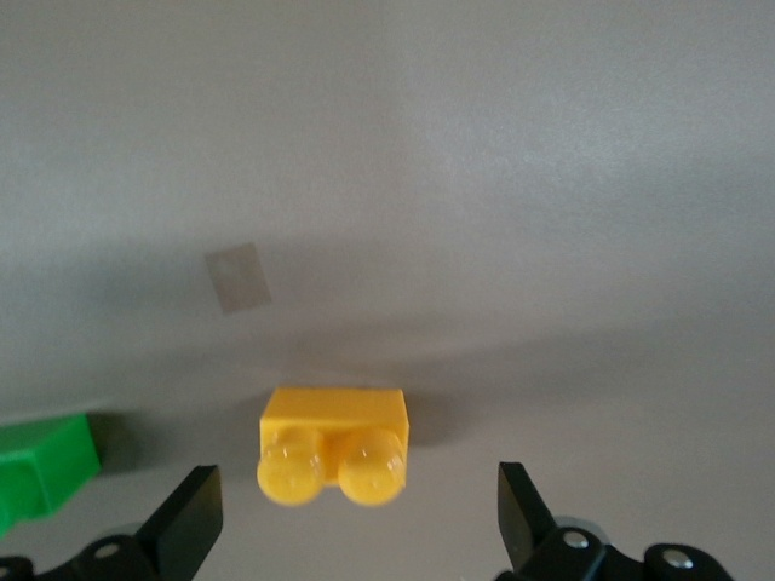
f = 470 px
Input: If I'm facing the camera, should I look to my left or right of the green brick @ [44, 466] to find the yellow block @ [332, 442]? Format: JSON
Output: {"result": "left"}
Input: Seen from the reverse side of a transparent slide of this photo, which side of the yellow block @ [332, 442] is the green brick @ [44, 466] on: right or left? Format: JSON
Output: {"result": "right"}
